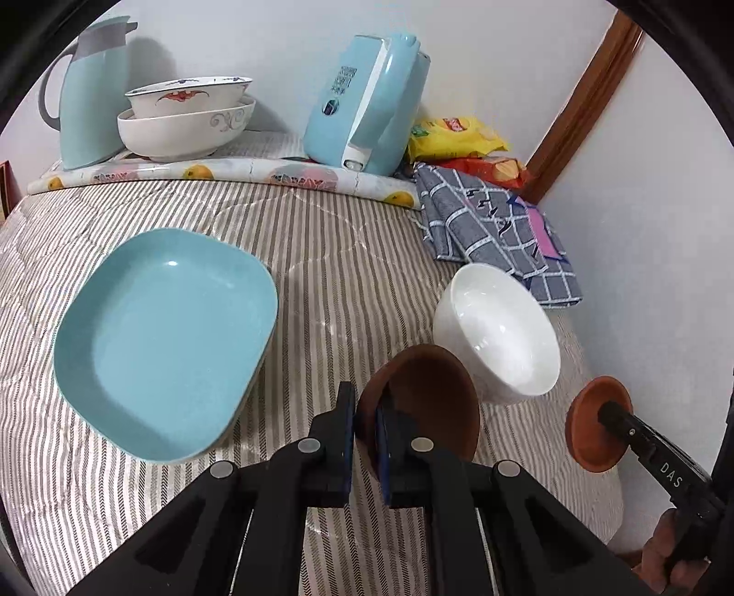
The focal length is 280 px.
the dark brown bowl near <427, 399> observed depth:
138 mm
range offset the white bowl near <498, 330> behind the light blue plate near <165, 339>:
92 mm
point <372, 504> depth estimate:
151 mm
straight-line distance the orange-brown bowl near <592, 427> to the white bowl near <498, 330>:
128 mm
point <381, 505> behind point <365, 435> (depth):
50 mm
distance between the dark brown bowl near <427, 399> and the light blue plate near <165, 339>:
165 mm
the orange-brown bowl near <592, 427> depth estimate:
146 mm
